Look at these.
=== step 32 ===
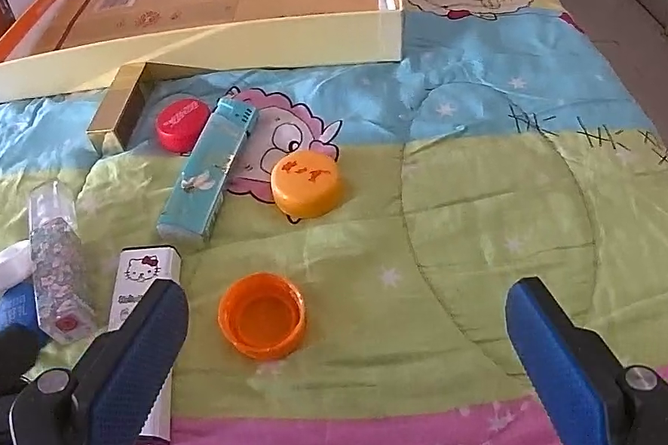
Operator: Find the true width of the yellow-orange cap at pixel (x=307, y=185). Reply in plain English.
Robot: Looks like 3.0 centimetres.
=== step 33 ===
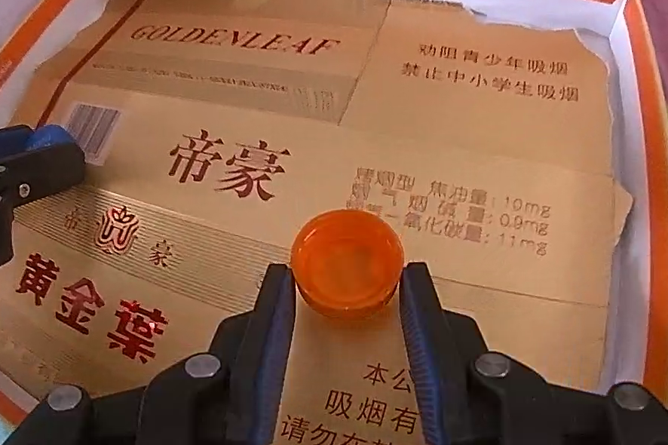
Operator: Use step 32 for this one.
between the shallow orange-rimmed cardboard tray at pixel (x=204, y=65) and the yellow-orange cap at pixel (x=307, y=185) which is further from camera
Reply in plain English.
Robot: The shallow orange-rimmed cardboard tray is the farther one.
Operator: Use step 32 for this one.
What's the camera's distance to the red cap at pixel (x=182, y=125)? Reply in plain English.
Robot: Looks like 22.2 centimetres.
